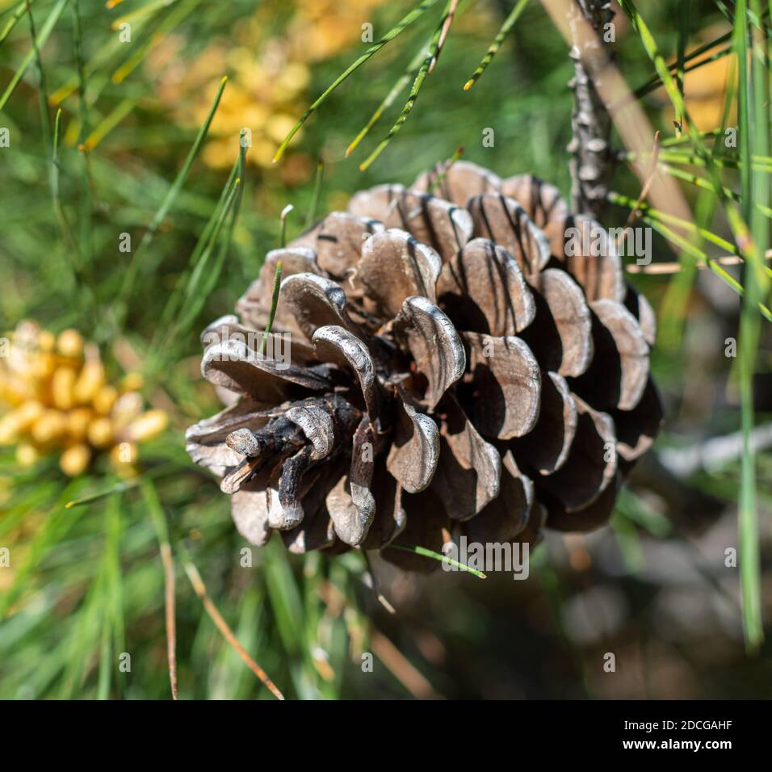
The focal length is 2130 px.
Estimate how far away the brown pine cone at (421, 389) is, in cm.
33.2
